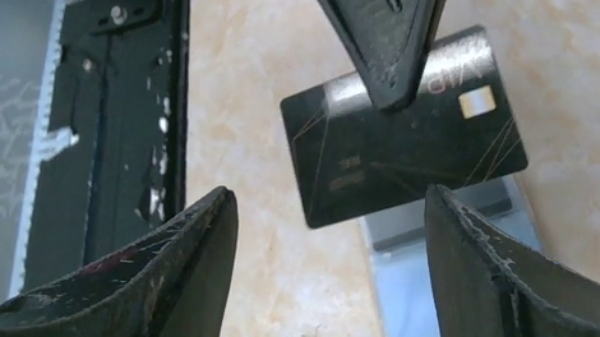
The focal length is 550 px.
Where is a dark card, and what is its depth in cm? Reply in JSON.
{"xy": [373, 153], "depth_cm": 20.0}
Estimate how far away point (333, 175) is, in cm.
20.3
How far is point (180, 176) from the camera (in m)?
0.406
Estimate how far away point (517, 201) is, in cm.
31.6
